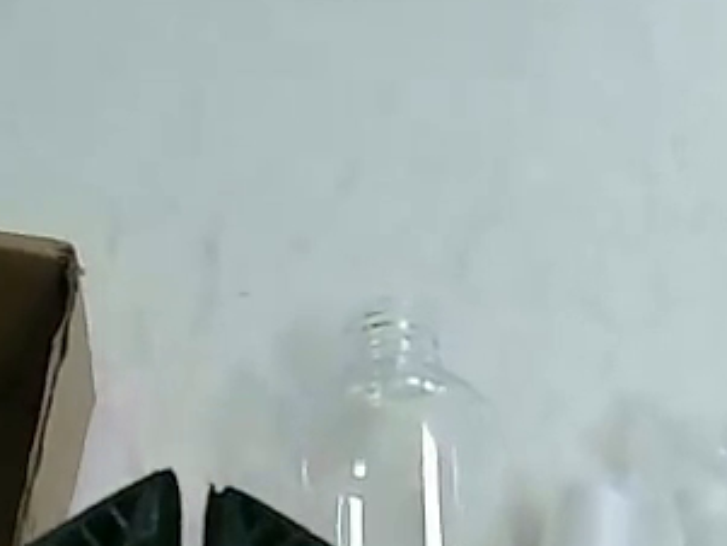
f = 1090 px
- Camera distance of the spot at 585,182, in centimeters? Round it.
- 29 cm.
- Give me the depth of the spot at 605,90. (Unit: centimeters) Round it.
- 31 cm.
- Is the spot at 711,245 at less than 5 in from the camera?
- No.
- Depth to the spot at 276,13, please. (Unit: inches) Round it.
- 13 in.
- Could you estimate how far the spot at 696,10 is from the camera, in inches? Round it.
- 13 in.
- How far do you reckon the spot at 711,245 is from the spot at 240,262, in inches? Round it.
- 5 in.
